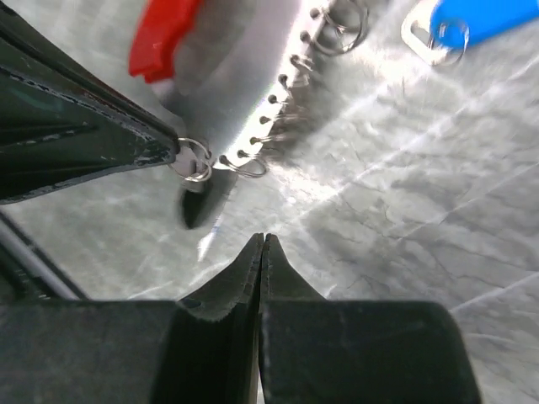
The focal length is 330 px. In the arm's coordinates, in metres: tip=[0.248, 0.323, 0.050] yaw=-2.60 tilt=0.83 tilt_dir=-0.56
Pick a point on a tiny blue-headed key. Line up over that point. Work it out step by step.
Tiny blue-headed key: at (480, 20)
Going straight down, the gripper lands at: (295, 225)
Error right in the picture ≈ 0.079 m
Error up in the picture ≈ 0.090 m
Picture right, in the arm's axes = (cos(yaw), sin(yaw)) = (cos(-2.60), sin(-2.60)) = (-0.857, -0.516)
Picture up, in the arm's axes = (-sin(yaw), cos(yaw)) = (0.516, -0.857)
Move = error right × picture right + error up × picture up = 0.079 × (-0.857, -0.516) + 0.090 × (0.516, -0.857) = (-0.021, -0.118) m
New position = tip + move = (0.248, 0.323) + (-0.021, -0.118) = (0.227, 0.205) m
Distance to move = √((-0.021)² + (-0.118)²) = 0.120 m
Lined up to begin with (within 0.02 m)? 0.120 ≥ 0.02, so no
